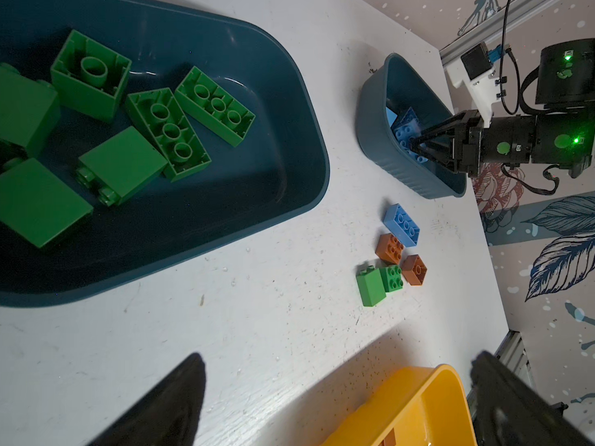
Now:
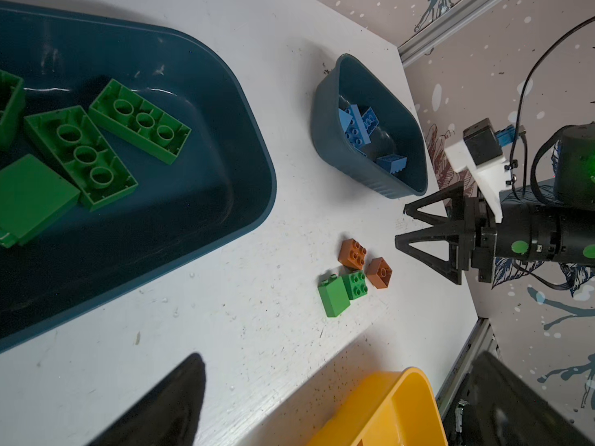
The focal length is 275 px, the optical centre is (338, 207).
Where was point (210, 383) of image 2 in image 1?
[258, 353]
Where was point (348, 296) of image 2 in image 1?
[385, 288]
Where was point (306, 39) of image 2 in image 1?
[354, 38]
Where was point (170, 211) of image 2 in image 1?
[233, 189]
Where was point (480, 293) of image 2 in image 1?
[511, 305]
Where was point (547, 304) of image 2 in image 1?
[587, 322]
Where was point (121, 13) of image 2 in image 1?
[200, 8]
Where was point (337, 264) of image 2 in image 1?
[375, 257]
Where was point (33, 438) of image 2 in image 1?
[120, 372]
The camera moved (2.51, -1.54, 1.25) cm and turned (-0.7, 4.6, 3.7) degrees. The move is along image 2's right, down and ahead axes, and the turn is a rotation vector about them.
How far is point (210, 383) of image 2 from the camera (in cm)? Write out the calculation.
In image 1: (258, 353)
Lens distortion: small, but non-square pixels can throw off triangulation
Estimated depth: about 23.7 cm
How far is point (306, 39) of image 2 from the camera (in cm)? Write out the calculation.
In image 1: (354, 38)
Lens distortion: small, but non-square pixels can throw off triangulation
Estimated depth: about 45.5 cm
